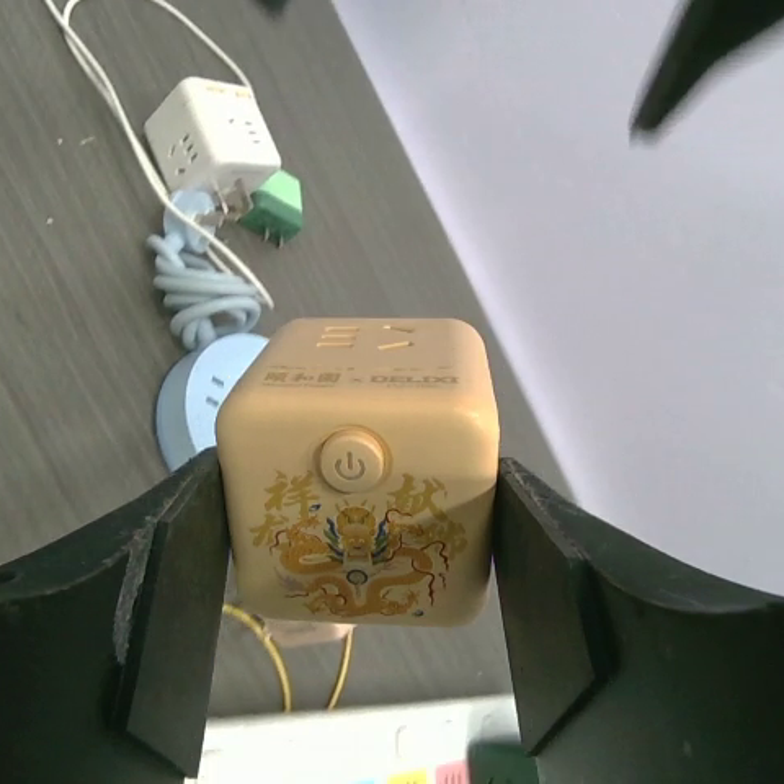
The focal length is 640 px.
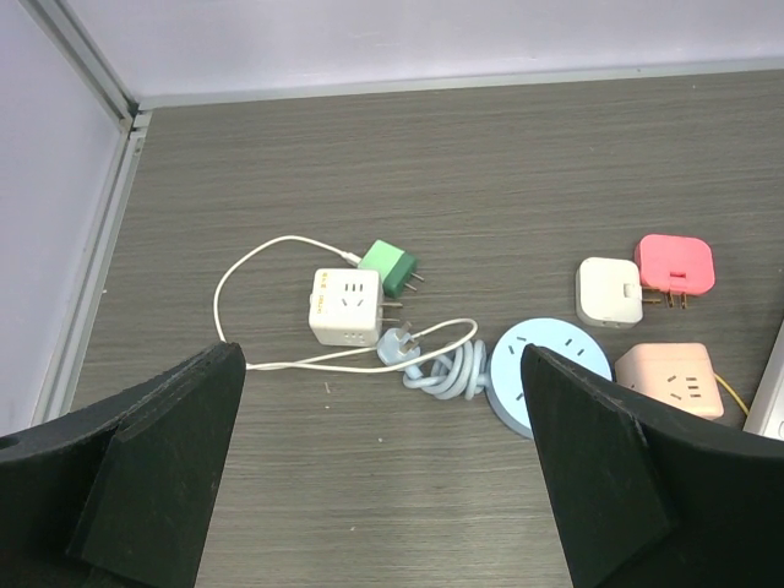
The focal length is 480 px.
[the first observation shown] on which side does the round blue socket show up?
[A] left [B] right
A
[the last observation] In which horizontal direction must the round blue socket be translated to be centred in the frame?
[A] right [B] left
B
